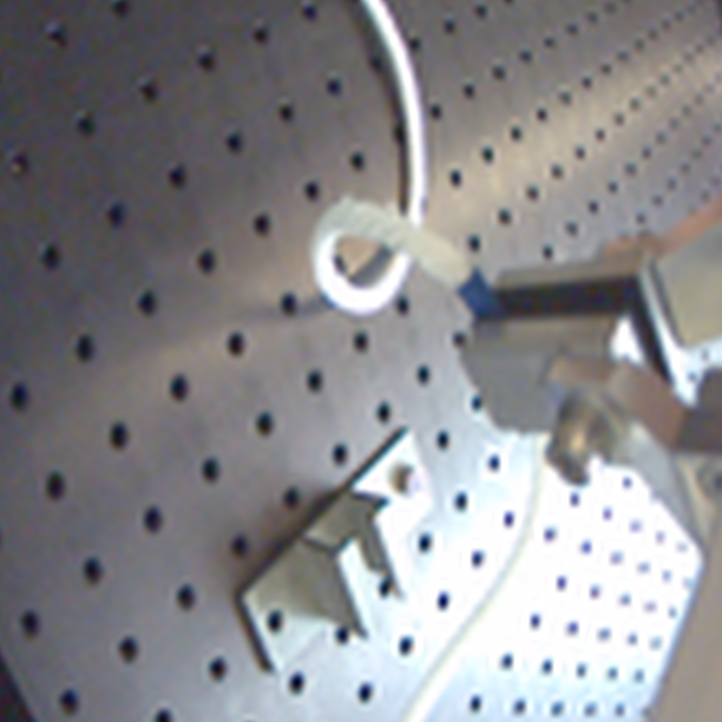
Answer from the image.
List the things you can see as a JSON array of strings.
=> ["perforated metal surface", "bent metal bracket", "looped white cable", "thin pale cable", "metal mechanism with a dark bar and a blue part"]
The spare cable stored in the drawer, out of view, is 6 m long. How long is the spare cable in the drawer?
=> 6 m
Estimate the distance between the camera and the point @ x=331, y=561. Answer in a sentence.
=> The depth is 24.4 cm.
Depth reading at the point at x=508, y=488? Tell me briefly.
=> Approximately 33.4 cm.
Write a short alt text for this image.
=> Looped white cable and a metal bracket on a perforated metal board.
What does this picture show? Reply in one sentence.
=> A blurry view of a metal surface covered in rows of holes, with a small bent metal bracket on it, a looped white cable, and part of a metal mechanism at the right.
